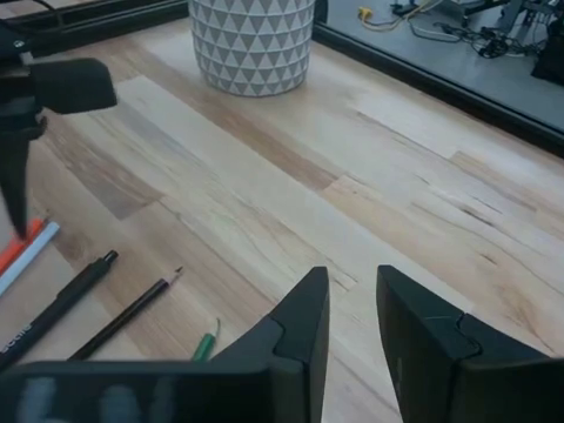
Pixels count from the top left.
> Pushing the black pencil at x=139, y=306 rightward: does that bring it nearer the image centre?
yes
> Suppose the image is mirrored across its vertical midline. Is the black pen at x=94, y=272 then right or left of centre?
right
